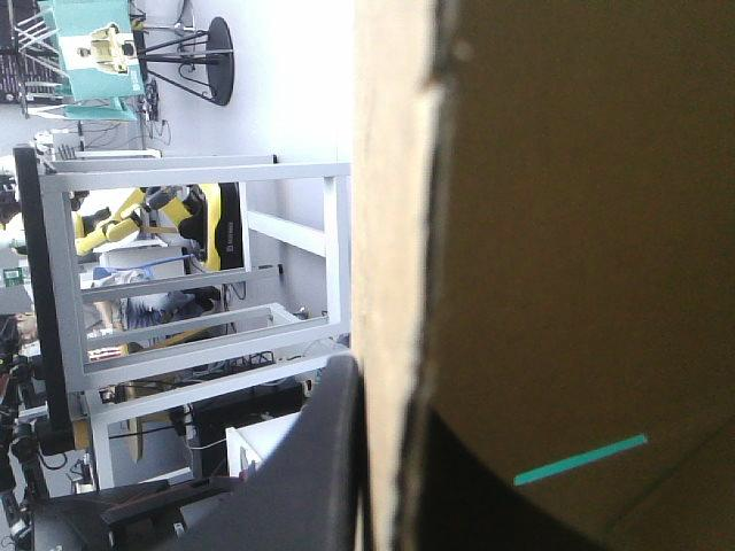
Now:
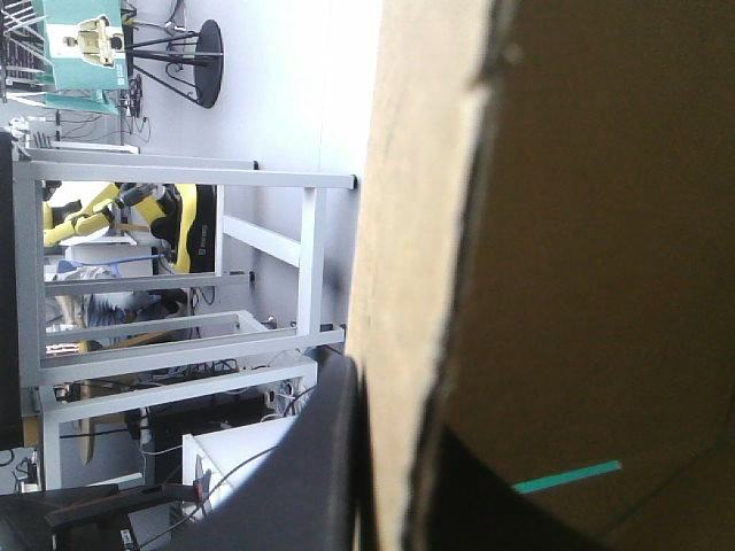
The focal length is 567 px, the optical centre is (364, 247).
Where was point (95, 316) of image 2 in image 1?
[133, 318]
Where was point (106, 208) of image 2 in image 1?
[133, 213]
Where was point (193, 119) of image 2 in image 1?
[210, 118]
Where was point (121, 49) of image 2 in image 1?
[133, 55]
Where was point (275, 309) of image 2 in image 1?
[306, 299]
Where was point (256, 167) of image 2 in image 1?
[275, 160]
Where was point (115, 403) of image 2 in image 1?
[159, 401]
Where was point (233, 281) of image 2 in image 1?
[263, 275]
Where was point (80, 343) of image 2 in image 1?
[121, 346]
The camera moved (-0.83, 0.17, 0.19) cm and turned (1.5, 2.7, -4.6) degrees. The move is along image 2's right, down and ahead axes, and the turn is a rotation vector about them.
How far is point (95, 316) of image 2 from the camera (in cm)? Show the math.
Same point in image 1: (133, 318)
Lens distortion: small
With the camera's turn undone = (133, 318) rotated by (-1.5, -2.7, 4.6) degrees = (95, 314)
Parallax in y = 314 − 316 = -2 px, too small to triangulate
Estimated depth ≈ 325.9 cm
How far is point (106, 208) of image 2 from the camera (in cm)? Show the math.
Same point in image 1: (133, 213)
Lens distortion: small
With the camera's turn undone = (133, 213) rotated by (-1.5, -2.7, 4.6) degrees = (105, 207)
Parallax in x = 105 − 106 = -1 px, too small to triangulate
Estimated depth ≈ 316.6 cm
